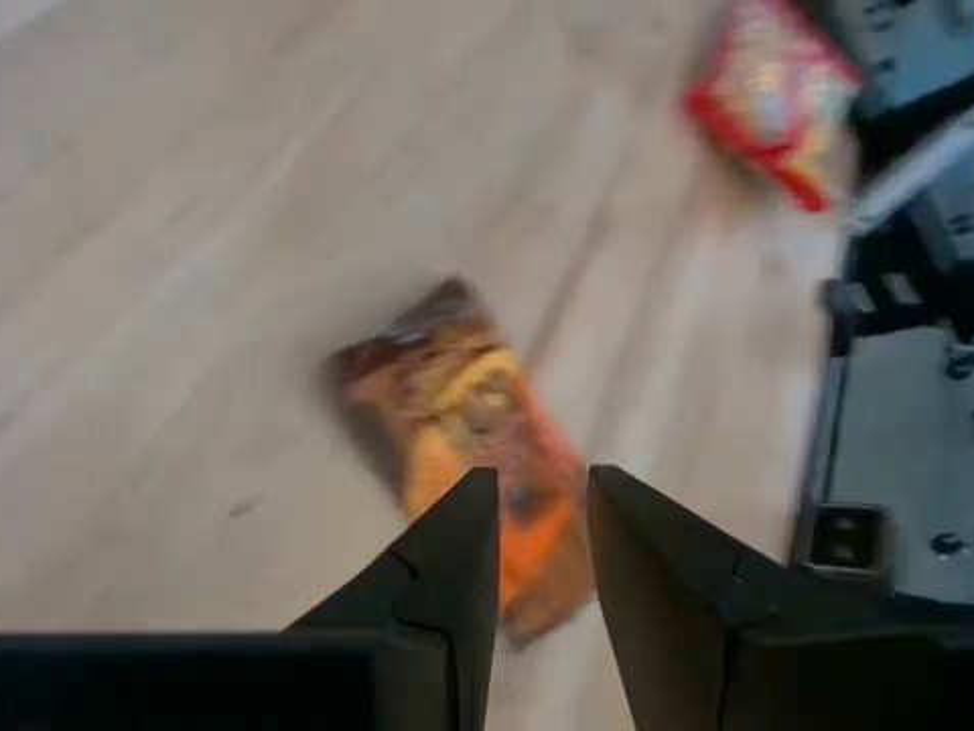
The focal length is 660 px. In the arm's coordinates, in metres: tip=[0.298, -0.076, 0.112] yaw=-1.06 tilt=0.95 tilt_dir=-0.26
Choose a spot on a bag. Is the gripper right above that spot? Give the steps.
Bag: at (463, 415)
Where the gripper would land: (244, 516)
Gap right in the image ≈ 0.065 m
Gap up in the image ≈ 0.036 m
Image right, in the arm's axes = (cos(yaw), sin(yaw)) = (cos(-1.06), sin(-1.06)) = (0.489, -0.872)
Image up, in the arm's axes = (-sin(yaw), cos(yaw)) = (0.872, 0.489)
Move = gap right * image right + gap up * image up = 0.065 * (0.489, -0.872) + 0.036 * (0.872, 0.489) = (0.063, -0.039) m
Goal = tip + move = (0.298, -0.076) + (0.063, -0.039) = (0.361, -0.115) m
Length of the move = sqrt(0.063^2 + (-0.039)^2) = 0.074 m
Lined up (within 0.02 m)? 0.074 >= 0.02, so no
